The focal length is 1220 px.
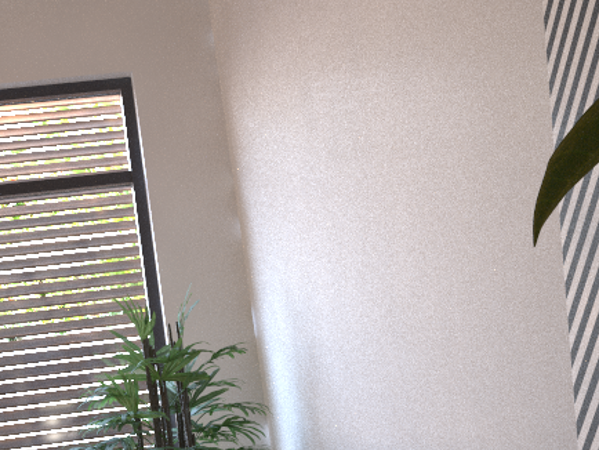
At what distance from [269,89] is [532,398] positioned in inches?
102

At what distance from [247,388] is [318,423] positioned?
1.11 meters

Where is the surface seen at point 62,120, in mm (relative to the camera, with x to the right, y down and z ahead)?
(-1226, -542, 6268)

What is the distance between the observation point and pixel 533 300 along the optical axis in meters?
2.84

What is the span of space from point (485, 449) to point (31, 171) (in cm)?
360

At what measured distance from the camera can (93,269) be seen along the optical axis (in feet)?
20.2

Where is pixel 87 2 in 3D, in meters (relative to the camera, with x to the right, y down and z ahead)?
(-1.09, -1.14, 6.23)

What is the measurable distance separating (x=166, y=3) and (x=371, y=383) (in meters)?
2.87

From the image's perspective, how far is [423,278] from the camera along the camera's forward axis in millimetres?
3554

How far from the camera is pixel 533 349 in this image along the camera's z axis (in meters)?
2.86

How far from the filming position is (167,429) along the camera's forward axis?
5250mm

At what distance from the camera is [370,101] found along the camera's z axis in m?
3.86

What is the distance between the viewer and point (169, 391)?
5476mm

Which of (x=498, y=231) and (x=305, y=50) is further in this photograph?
(x=305, y=50)

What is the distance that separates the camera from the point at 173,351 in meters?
5.15

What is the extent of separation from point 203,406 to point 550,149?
10.6 feet

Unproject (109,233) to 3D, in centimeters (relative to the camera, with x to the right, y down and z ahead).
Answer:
(-97, 5, 622)

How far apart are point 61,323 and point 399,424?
265cm

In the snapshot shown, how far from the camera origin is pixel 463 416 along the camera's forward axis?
336 cm

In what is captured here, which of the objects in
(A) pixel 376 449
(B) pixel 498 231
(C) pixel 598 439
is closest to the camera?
(C) pixel 598 439

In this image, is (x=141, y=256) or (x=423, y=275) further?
(x=141, y=256)

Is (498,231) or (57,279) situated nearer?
(498,231)

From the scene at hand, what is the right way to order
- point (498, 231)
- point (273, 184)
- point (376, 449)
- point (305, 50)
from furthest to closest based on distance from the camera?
point (273, 184), point (305, 50), point (376, 449), point (498, 231)
